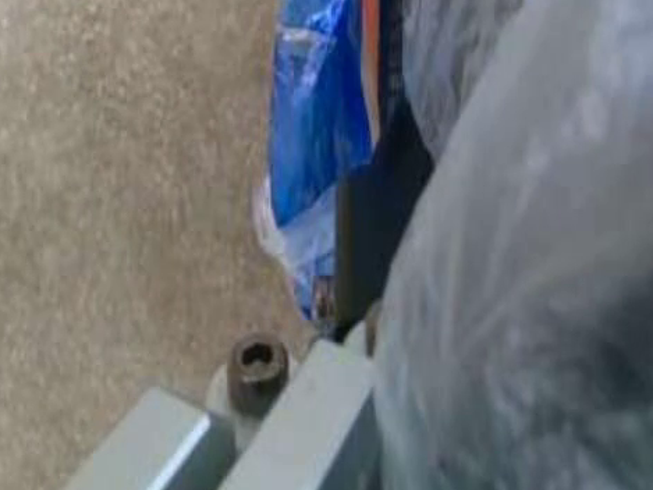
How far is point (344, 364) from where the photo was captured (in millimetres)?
86

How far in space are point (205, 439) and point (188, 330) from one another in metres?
0.230

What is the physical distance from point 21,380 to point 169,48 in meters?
0.124

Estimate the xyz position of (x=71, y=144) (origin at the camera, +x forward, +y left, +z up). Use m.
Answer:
(0.303, 0.112, 0.034)

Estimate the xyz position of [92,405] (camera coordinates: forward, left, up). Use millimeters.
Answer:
(301, 99, -51)

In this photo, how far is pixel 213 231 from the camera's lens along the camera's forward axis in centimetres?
30.8

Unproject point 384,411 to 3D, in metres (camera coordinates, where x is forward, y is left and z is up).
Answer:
(0.081, -0.007, -0.014)

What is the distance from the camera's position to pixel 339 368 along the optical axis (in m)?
0.085

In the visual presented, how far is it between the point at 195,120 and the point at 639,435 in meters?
0.269

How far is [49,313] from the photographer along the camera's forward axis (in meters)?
0.300

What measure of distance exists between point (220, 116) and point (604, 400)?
0.265 meters

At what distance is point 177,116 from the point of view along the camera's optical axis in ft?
1.009

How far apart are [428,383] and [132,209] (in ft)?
0.824

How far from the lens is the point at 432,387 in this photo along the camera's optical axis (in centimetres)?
7.3

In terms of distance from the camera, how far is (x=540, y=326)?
6.2 centimetres

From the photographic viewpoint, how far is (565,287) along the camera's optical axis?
0.060 metres

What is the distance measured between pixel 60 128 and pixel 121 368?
0.083 meters

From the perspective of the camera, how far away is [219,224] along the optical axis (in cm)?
30.8
